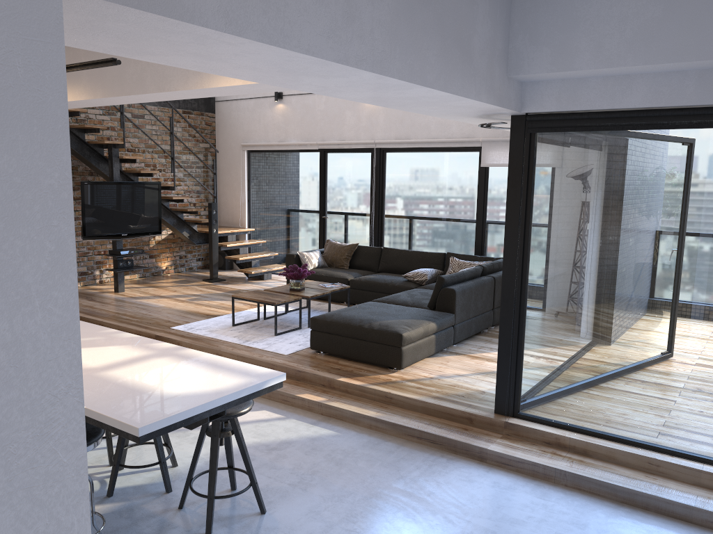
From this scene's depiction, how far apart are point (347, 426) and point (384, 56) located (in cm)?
288

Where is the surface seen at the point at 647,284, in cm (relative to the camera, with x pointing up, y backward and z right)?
(-5, -373, 176)

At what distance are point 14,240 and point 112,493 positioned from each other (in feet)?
11.0

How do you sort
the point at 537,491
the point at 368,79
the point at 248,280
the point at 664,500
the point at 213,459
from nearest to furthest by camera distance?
1. the point at 368,79
2. the point at 213,459
3. the point at 664,500
4. the point at 537,491
5. the point at 248,280

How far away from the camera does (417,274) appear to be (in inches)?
297

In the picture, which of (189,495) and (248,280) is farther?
(248,280)

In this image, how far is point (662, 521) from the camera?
11.1ft

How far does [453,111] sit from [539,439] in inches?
87.3

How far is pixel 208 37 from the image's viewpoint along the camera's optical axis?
1902 mm

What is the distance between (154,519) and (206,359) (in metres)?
0.96

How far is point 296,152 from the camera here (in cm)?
976

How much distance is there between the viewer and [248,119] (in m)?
10.2

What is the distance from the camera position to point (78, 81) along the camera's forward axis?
5108mm

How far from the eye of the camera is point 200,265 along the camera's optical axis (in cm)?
1068

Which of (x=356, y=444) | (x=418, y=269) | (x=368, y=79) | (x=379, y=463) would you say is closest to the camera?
(x=368, y=79)

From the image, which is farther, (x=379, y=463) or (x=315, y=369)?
(x=315, y=369)

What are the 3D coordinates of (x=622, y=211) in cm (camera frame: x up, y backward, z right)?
(40, -376, 162)

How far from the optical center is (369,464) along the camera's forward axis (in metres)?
3.99

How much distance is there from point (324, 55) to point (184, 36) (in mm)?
536

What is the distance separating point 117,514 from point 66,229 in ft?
10.4

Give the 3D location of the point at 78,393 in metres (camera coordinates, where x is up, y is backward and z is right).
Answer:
(-0.13, -0.69, -0.31)

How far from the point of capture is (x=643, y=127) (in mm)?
3543
